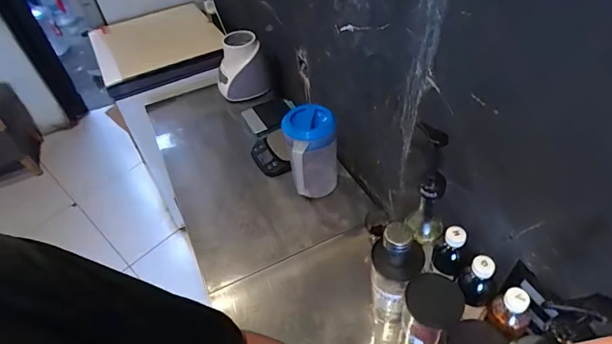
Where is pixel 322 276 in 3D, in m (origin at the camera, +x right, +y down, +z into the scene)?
(0.037, 0.240, 0.913)

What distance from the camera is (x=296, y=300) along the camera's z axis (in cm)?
90.2

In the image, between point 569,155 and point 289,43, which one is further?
point 289,43

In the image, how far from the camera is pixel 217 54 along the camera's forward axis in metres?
1.446

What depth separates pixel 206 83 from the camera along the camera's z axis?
140.8 centimetres

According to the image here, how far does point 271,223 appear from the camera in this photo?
1.012m

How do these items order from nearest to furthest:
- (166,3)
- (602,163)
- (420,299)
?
(602,163)
(420,299)
(166,3)

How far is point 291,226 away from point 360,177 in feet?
0.776

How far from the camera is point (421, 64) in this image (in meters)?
0.637

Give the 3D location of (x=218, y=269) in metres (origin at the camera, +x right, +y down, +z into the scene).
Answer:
(-0.203, 0.225, 0.918)

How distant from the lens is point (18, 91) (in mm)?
2330

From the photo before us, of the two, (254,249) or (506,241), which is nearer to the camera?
(506,241)

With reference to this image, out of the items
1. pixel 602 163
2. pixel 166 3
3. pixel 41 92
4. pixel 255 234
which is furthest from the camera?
pixel 41 92

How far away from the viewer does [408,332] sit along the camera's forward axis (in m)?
0.715

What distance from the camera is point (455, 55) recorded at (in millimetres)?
576

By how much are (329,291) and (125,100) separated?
104.0cm

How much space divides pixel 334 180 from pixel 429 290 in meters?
0.400

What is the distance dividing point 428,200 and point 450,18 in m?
0.292

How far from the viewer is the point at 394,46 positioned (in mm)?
713

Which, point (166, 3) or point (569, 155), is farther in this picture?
point (166, 3)

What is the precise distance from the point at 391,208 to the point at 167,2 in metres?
1.328

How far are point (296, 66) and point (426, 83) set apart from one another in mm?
637

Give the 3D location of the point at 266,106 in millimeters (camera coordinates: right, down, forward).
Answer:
(-136, -223, 1353)
